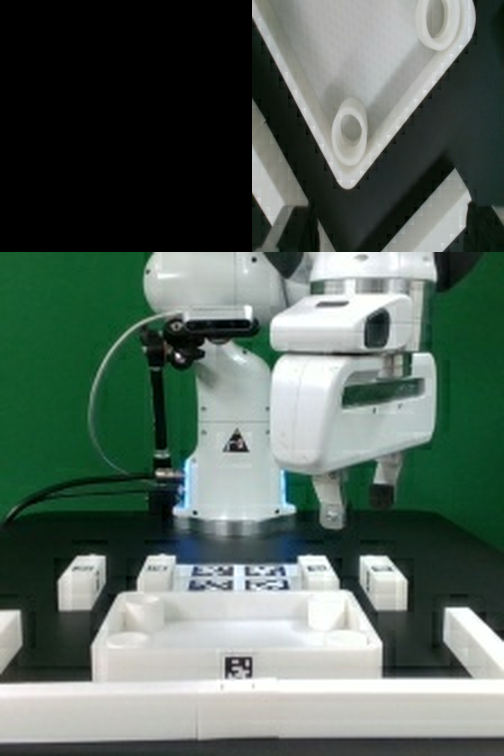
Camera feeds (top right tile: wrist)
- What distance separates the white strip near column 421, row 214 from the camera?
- 20.5 centimeters.
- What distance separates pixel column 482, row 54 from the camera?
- 19.1 centimeters.
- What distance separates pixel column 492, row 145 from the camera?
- 20.8 centimeters.
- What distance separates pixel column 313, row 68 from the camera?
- 18.2 centimeters.
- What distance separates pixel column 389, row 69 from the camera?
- 18.6 centimeters.
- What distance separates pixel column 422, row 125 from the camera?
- 19.9 centimeters.
